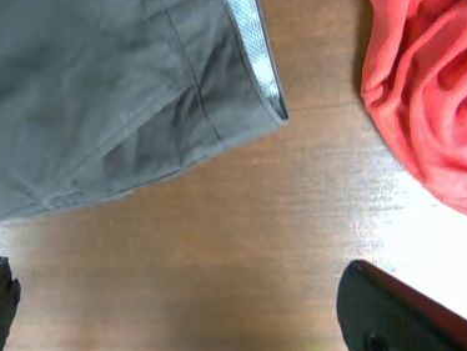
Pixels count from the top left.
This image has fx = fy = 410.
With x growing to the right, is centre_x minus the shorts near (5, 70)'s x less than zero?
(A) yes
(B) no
B
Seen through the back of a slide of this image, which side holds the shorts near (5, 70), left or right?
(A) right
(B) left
A
